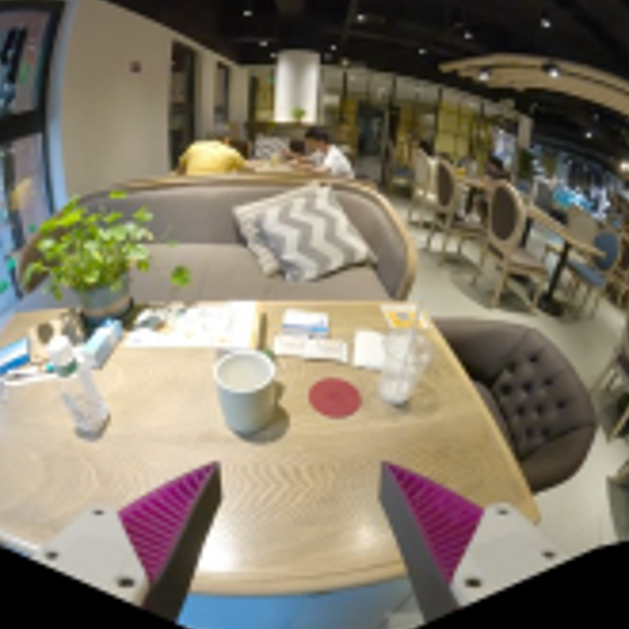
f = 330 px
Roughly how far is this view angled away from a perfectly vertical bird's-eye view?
57°.
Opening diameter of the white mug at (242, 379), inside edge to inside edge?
0.08 m.
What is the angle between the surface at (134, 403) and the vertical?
90°.
